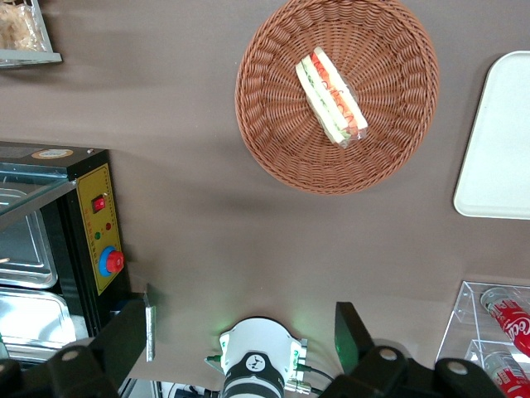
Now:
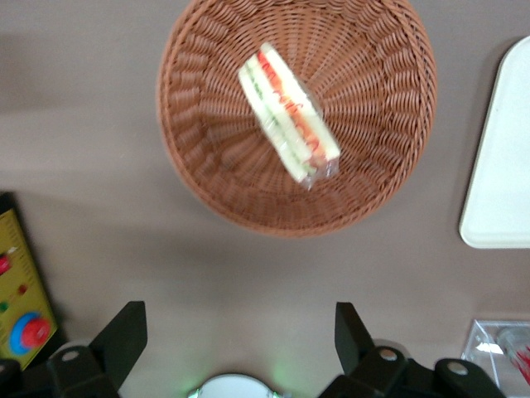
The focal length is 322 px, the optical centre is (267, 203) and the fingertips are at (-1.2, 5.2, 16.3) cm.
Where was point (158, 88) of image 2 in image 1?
[239, 74]
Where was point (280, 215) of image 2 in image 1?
[315, 177]
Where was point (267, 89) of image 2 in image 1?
[317, 79]
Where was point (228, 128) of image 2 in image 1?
[281, 108]
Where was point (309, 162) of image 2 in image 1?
[346, 130]
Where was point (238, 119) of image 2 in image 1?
[290, 102]
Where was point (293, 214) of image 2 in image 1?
[325, 177]
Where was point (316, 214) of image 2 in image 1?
[343, 178]
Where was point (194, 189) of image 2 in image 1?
[254, 152]
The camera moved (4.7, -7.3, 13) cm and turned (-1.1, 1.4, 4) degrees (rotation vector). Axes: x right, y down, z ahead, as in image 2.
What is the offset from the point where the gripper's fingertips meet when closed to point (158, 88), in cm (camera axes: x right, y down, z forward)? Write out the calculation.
In image 1: (239, 74)
Lens distortion: small
Corrected for the turn = (239, 74) rotated by (1.1, -1.4, -4) degrees = (222, 69)
Shift in x = 222 − 158 = 64 px
Pixels from centre = 222 − 267 = -45 px
Depth = (focal length × move right − pixels from centre × move ahead) / shift = (322 × 4.7 − (-45) × 13) / 64 = (1513.4 − (-585)) / 64 = 2098.4 / 64 = 32.8 cm
Right of the camera = (x − centre x) × depth / focal length = (158 − 267) × 32.8 / 322 = -11.1 cm
Down from the camera = (y − centre y) × depth / focal length = (88 − 203) × 32.8 / 322 = -11.7 cm
Offset = (right, down, depth) − fingertips = (-11.1, -11.7, 32.8) − (-1.2, 5.2, 16.3) = (-9.9, -16.9, 16.5) cm
Between the fingers? no
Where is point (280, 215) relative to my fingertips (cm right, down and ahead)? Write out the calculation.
In image 1: (315, 177)
Lens distortion: small
Corrected for the turn = (315, 177) rotated by (1.1, -1.4, -4) degrees = (305, 168)
Shift in y = 168 − 215 = -47 px
Pixels from centre = 168 − 203 = -35 px
Depth = (focal length × move down − pixels from centre × move ahead) / shift = (322 × (-7.3) − (-35) × 13) / (-47) = (-2350.6 − (-455)) / (-47) = -1895.6 / (-47) = 40.3 cm
Right of the camera = (x − centre x) × depth / focal length = (280 − 267) × 40.3 / 322 = 1.6 cm
Down from the camera = (y − centre y) × depth / focal length = (215 − 203) × 40.3 / 322 = 1.5 cm
Offset = (right, down, depth) − fingertips = (1.6, 1.5, 40.3) − (-1.2, 5.2, 16.3) = (2.8, -3.7, 24.0) cm
Between the fingers? no
